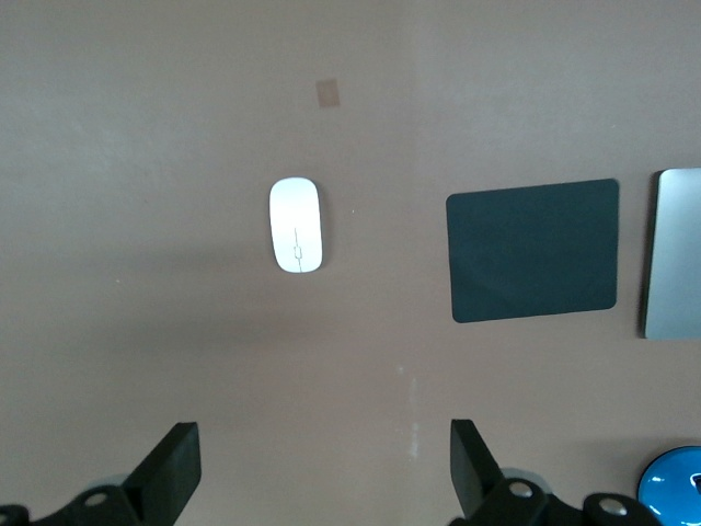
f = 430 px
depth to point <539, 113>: 48.6 centimeters
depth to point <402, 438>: 57.2 centimeters
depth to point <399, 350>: 54.8 centimeters
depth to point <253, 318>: 54.1 centimeters
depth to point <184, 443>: 13.7 centimeters
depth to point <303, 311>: 53.9 centimeters
